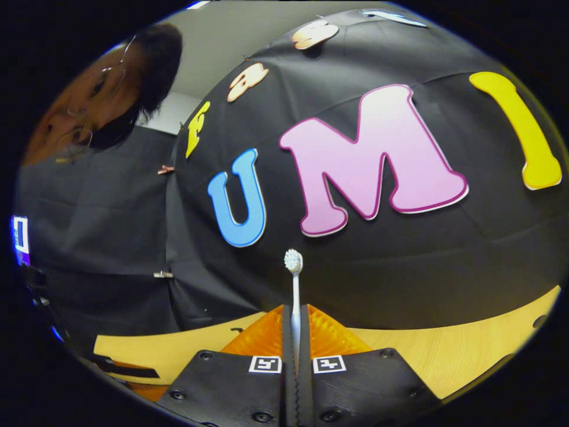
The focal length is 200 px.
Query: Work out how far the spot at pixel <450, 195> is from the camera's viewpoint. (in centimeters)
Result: Approximately 22.8 cm.
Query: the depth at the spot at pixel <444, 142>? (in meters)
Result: It's 0.222 m away.
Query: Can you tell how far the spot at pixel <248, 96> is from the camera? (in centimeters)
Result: Roughly 59.0 cm.
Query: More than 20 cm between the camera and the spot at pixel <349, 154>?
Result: Yes.
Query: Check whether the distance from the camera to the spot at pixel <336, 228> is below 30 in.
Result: Yes.
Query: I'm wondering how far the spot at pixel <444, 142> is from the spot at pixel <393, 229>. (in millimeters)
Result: I get 211 mm.
